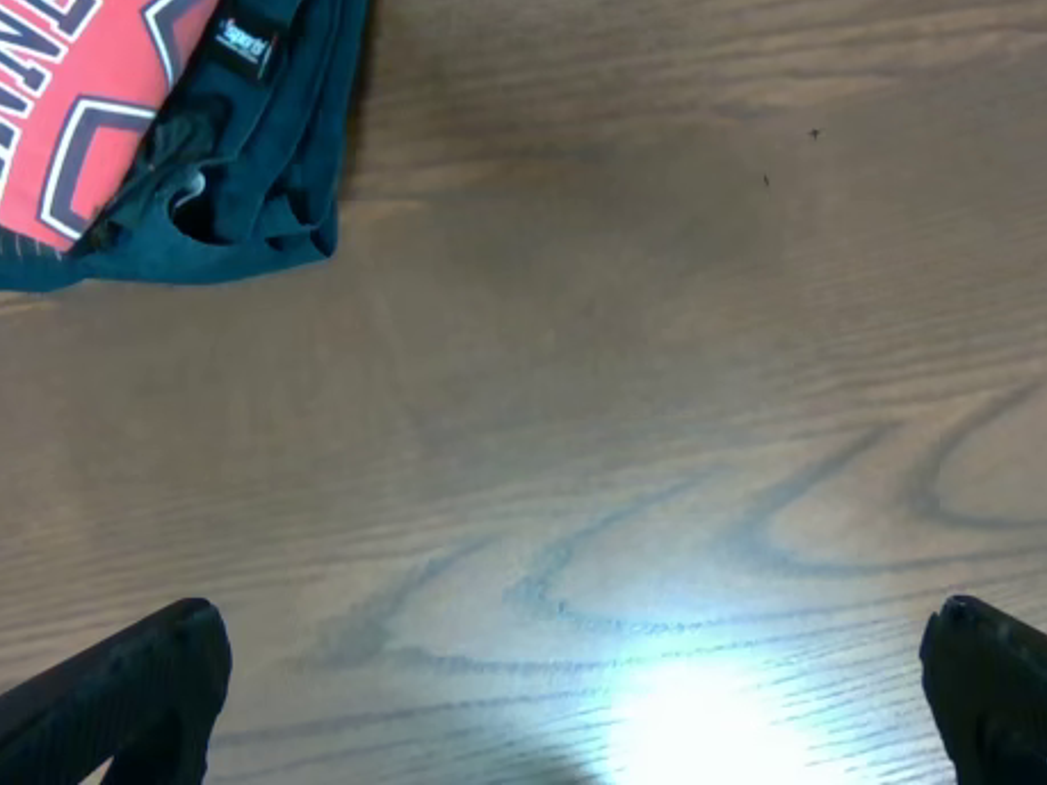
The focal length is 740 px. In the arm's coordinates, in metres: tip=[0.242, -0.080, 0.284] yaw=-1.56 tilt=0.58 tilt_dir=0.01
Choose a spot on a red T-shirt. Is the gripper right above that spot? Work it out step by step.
Red T-shirt: at (14, 69)
Spot straight below the gripper: (577, 511)
Offset right in the image ≈ -0.226 m
Offset up in the image ≈ 0.176 m
Image right, in the arm's axes = (cos(yaw), sin(yaw)) = (cos(-1.56), sin(-1.56)) = (0.011, -1.000)
Image up, in the arm's axes = (-sin(yaw), cos(yaw)) = (1.000, 0.011)
Move = offset right × image right + offset up × image up = -0.226 × (0.011, -1.000) + 0.176 × (1.000, 0.011) = (0.174, 0.228) m
Goal = tip + move = (0.242, -0.080) + (0.174, 0.228) = (0.416, 0.148) m
Length of the move = √(0.174² + 0.228²) = 0.287 m
Lined up (within 0.02 m)? 0.287 ≥ 0.02, so no
